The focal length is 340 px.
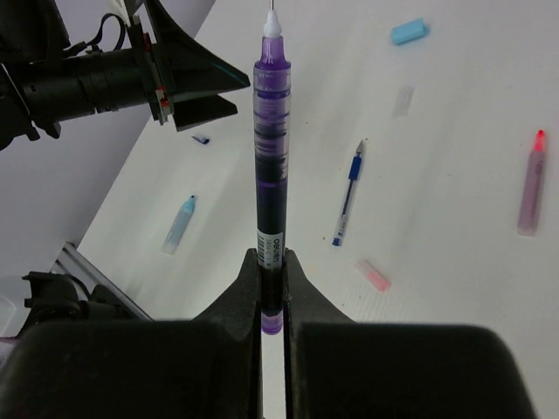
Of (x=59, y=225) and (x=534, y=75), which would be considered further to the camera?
(x=59, y=225)

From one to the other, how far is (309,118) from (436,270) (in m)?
0.276

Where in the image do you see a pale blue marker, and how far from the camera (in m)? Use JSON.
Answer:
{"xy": [179, 225], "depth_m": 0.553}

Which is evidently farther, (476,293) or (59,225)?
(59,225)

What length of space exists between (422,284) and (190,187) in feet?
1.321

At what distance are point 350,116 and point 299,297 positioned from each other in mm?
403

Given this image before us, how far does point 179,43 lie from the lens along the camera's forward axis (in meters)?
0.321

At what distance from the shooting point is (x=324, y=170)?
446mm

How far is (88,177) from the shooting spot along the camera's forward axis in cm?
76.1

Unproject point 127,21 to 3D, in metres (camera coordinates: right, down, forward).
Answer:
(-0.150, -0.188, 0.336)

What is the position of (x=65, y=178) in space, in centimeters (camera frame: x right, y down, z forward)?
(-45.7, -6.8, 72.6)

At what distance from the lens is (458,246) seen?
12.78 inches

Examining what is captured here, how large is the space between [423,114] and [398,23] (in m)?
0.167

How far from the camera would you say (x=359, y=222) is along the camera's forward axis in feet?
1.283

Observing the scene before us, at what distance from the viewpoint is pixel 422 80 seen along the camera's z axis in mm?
416

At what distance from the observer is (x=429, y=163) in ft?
1.219

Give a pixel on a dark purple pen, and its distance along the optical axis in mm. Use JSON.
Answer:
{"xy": [271, 166], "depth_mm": 95}

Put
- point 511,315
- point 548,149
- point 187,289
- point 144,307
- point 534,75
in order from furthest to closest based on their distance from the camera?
point 144,307 → point 187,289 → point 534,75 → point 548,149 → point 511,315

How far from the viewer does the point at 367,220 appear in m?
0.387
